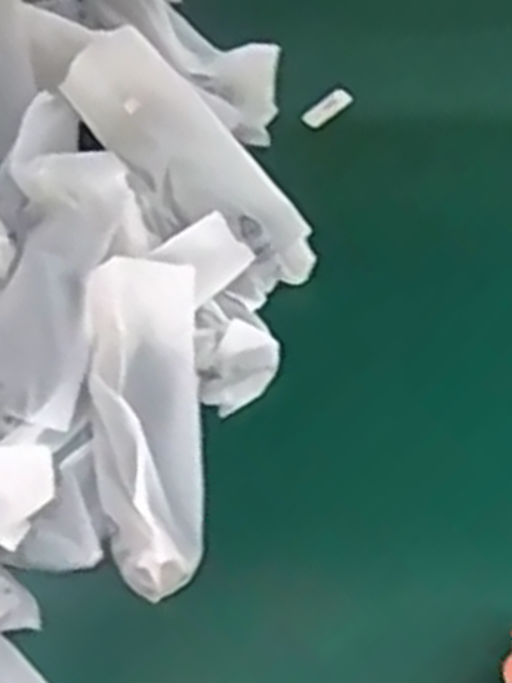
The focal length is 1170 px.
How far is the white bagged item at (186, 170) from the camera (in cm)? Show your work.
Edge pixels: (91, 43), (294, 284)
Actual span ≈ 16.0 cm
Apparent span = sqrt((294 - 91)^2 + (284 - 43)^2) = 315 px
Distance = focal length * actual span / apparent span = 1170 * 16.0 / 315 = 59.4 cm
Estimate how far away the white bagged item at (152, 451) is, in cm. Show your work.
Edge pixels: (137, 257), (150, 601)
Actual span ≈ 15.6 cm
Apparent span = sqrt((150 - 137)^2 + (601 - 257)^2) = 344 px
Distance = focal length * actual span / apparent span = 1170 * 15.6 / 344 = 53.1 cm
